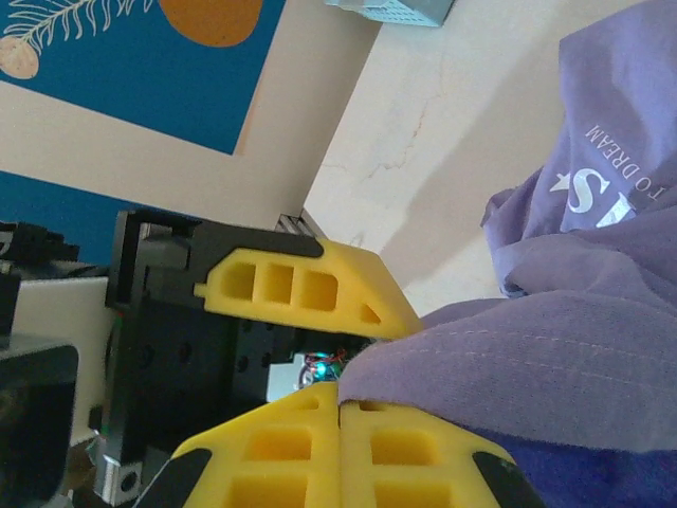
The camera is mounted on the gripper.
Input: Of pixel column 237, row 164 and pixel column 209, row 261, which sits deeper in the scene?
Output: pixel column 237, row 164
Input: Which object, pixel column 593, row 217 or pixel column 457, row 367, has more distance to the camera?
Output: pixel column 593, row 217
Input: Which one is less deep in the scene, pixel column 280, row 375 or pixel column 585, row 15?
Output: pixel column 585, row 15
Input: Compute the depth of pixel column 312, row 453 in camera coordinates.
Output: 6.3 cm
